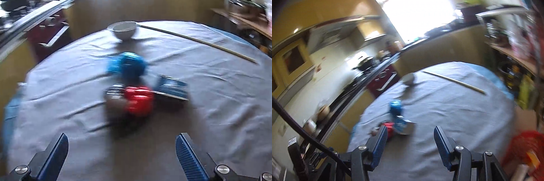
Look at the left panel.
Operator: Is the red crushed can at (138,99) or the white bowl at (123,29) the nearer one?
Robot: The red crushed can
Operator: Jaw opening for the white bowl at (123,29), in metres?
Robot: 0.091 m
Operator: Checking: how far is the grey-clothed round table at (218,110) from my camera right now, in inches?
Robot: 12.3 in
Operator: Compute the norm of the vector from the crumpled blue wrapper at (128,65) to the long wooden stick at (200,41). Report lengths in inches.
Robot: 13.2 in
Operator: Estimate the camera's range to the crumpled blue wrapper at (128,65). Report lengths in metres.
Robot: 0.408 m
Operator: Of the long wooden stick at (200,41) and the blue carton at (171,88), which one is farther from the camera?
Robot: The long wooden stick
